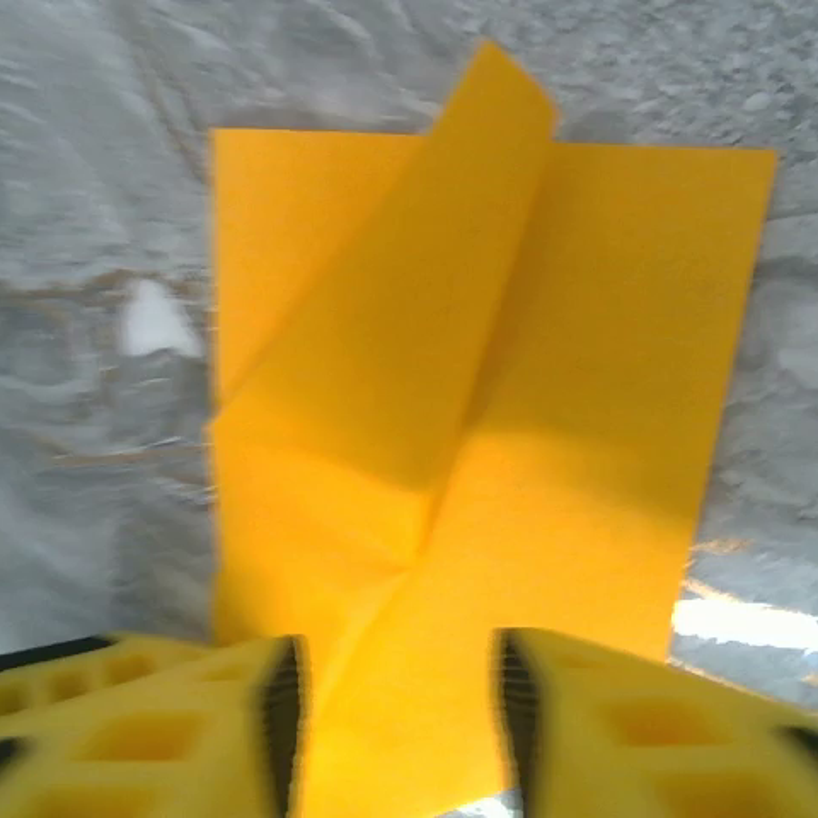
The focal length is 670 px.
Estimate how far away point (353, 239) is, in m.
0.125
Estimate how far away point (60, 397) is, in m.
0.166
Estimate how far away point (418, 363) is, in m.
0.125
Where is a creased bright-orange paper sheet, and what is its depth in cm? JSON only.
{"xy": [481, 316], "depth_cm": 11.9}
